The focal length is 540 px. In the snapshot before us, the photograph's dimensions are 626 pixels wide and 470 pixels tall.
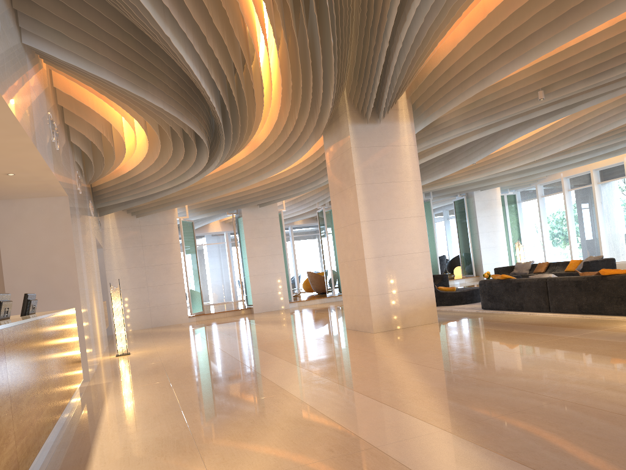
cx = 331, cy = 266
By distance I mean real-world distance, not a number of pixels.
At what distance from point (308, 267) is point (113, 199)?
1379 centimetres

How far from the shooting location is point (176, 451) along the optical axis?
3799 mm

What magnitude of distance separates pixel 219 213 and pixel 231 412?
14.5m

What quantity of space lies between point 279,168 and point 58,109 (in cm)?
547

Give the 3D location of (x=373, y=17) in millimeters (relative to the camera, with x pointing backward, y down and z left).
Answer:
(-6082, -2789, -465)

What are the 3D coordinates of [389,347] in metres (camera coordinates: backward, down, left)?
(-7.30, 1.10, -0.78)

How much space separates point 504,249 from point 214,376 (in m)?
17.2

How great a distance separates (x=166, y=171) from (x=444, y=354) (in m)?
8.14

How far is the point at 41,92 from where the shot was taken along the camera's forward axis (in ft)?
19.5

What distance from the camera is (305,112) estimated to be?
9020 mm

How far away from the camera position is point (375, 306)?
9072mm

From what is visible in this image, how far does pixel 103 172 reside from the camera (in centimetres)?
1211

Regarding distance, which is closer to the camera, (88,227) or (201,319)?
(88,227)

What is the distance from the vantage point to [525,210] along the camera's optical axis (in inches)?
886

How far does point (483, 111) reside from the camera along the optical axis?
9.87 m

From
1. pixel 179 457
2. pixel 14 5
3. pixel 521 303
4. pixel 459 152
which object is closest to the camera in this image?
pixel 179 457

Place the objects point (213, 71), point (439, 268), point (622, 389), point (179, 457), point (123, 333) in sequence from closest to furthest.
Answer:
point (179, 457) < point (622, 389) < point (213, 71) < point (123, 333) < point (439, 268)

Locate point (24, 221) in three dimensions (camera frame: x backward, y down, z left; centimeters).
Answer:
(-737, -61, 418)

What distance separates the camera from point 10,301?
4.84 m

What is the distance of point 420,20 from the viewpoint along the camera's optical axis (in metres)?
5.70

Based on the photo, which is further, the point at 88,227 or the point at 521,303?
the point at 88,227

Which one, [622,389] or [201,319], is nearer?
[622,389]

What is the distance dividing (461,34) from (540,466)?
594 centimetres
